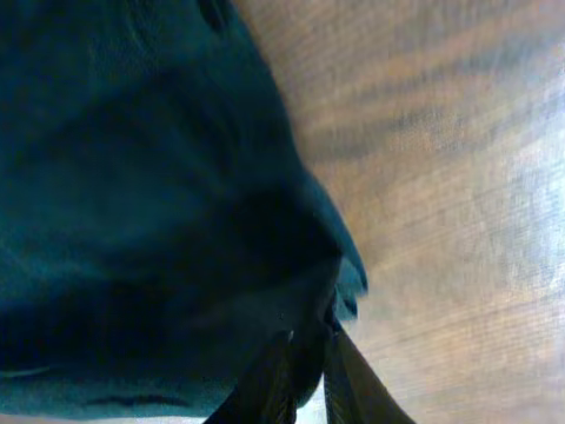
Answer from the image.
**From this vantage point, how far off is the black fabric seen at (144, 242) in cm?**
16.1

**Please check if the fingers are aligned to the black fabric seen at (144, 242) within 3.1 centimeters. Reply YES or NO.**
NO.

